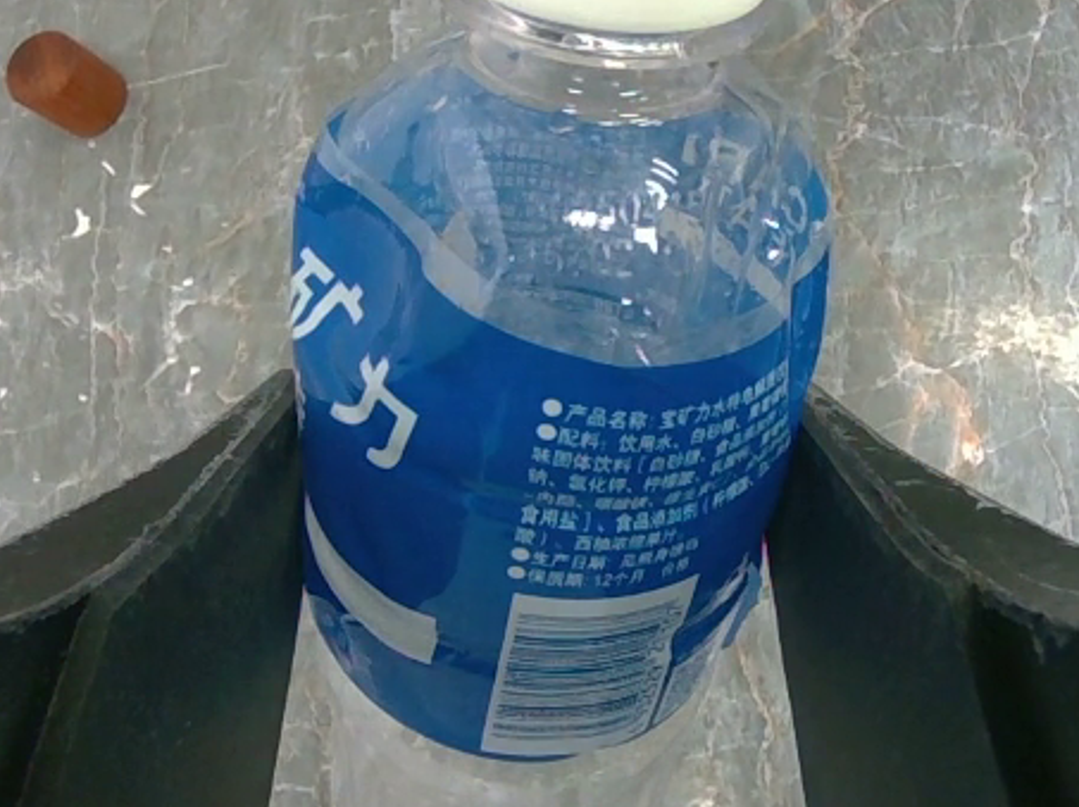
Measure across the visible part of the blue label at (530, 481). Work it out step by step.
True size ≈ 5.4 cm
Opposite edges: (303, 438), (763, 527)
Apparent size = √((763 - 303)² + (527 - 438)²) = 469 px
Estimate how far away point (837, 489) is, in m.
0.108
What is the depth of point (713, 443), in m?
0.102
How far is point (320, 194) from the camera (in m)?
0.114
